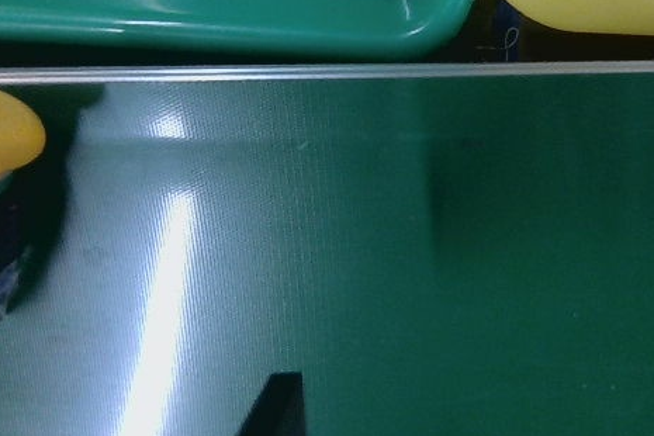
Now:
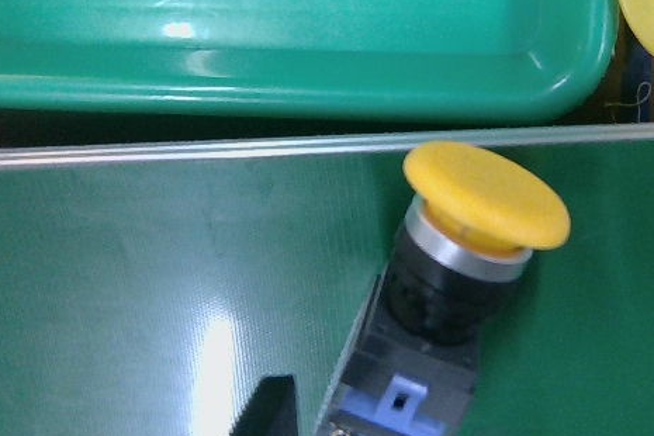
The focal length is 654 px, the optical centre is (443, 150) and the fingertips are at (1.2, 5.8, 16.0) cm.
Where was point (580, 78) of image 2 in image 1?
[444, 20]
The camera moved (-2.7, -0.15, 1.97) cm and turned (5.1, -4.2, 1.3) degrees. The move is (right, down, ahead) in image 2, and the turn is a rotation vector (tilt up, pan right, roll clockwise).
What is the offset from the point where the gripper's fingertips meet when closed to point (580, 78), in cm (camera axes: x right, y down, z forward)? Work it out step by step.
In image 1: (444, 20)
Lens distortion: small
Corrected for the turn = (444, 20) rotated by (-5.1, 4.2, -1.3) degrees = (489, 79)
Parallax in x = 489 - 580 = -91 px
Pixels from centre = 489 - 443 = 46 px
Depth = (focal length * move right - pixels from centre * move ahead) / parallax = (654 * (-2.7) - 46 * 1.97) / (-91) = (-1765.8 - 90.62) / (-91) = -1856.42 / (-91) = 20.4 cm
Right of the camera = (x - centre x) * depth / focal length = (580 - 443) * 20.4 / 654 = 4.3 cm
Down from the camera = (y - centre y) * depth / focal length = (78 - 150) * 20.4 / 654 = -2.2 cm
From the fingertips = (right, down, depth) - fingertips = (4.3, -2.2, 20.4) - (1.2, 5.8, 16.0) = (3.1, -8.0, 4.4) cm
Is that point where the fingertips would close? no
